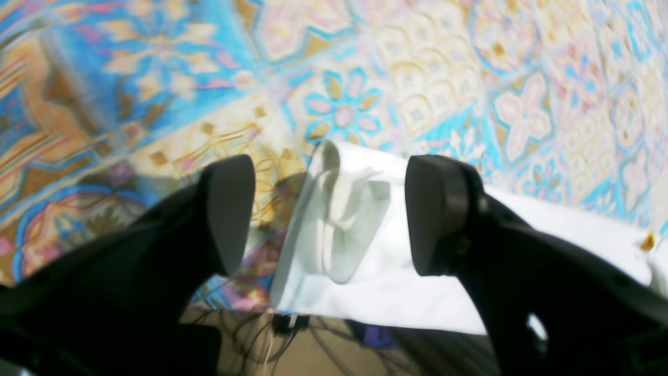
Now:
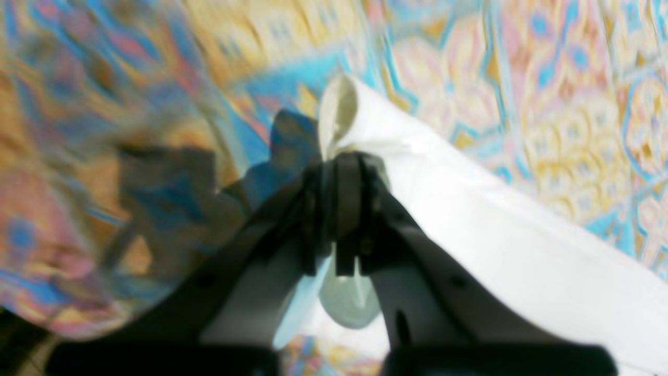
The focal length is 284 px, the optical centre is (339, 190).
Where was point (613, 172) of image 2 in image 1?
[466, 67]
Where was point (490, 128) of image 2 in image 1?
[338, 28]
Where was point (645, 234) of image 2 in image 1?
[505, 123]
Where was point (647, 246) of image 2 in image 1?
[509, 134]
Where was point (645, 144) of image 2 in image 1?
[492, 39]
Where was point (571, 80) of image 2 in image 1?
out of view
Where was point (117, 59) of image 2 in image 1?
out of view
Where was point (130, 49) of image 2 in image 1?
out of view
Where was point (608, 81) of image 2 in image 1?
out of view
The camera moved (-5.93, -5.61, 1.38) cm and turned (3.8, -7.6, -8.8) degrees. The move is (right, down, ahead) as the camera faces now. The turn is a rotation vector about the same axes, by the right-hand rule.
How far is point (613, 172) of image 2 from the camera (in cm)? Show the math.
In image 1: (466, 67)
Lens distortion: small
Without the rotation = (466, 67) rotated by (-3.8, 7.6, 8.8) degrees = (528, 105)
Parallax in x = 528 − 613 = -85 px
Pixels from centre = 528 − 339 = 189 px
Depth = (focal length × move right − pixels from centre × move ahead) ÷ parallax = (284 × (-5.93) − 189 × 1.38) ÷ (-85) = (-1684.12 − 260.82) ÷ (-85) = -1944.94 ÷ (-85) = 22.9 cm
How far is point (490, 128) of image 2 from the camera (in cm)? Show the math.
In image 1: (338, 28)
Lens distortion: small
Without the rotation = (338, 28) rotated by (-3.8, 7.6, 8.8) degrees = (398, 55)
Parallax in x = 398 − 490 = -92 px
Pixels from centre = 398 − 339 = 59 px
Depth = (focal length × move right − pixels from centre × move ahead) ÷ parallax = (284 × (-5.93) − 59 × 1.38) ÷ (-92) = (-1684.12 − 81.42) ÷ (-92) = -1765.54 ÷ (-92) = 19.2 cm
